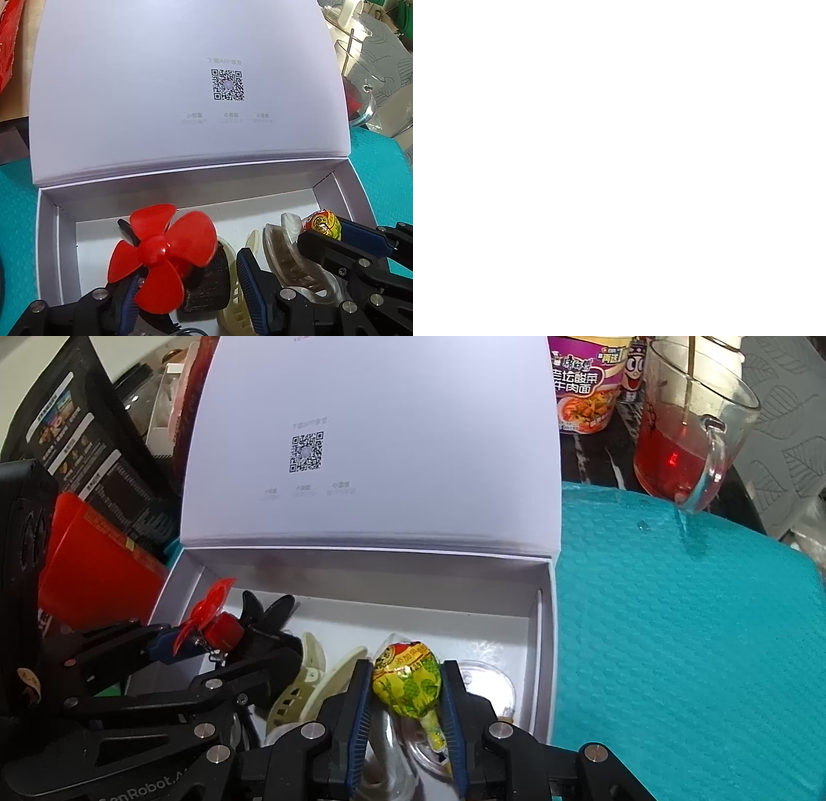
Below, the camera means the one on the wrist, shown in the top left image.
Prompt: Please compute the straight-line distance between the yellow-wrapped lollipop at <323, 225> and the red toy fan at <161, 257>. No need to be exact.
Response: ~101 millimetres

Prompt: How far away from the viewer does the red toy fan at <161, 257> sit? No need to be exact.
Response: ~81 millimetres

Prompt: Out of the yellow-wrapped lollipop at <323, 225> and the white box at <50, 239>, which is closer in?
Response: The white box

Prompt: farther from camera: the point at <354, 153> or the point at <102, 175>?
Response: The point at <354, 153>

Prompt: Could you check which is nearer to the camera, the point at <238, 45> or the point at <60, 174>?
Response: The point at <60, 174>

Prompt: Is the point at <289, 280> out past 70 millimetres from the camera?
Response: Yes

